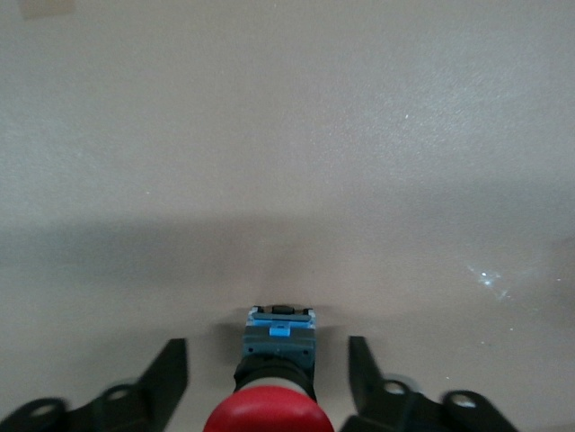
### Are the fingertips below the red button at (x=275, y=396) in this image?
no

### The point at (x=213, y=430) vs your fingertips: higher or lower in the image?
lower

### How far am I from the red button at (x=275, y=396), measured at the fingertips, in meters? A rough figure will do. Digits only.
0.07

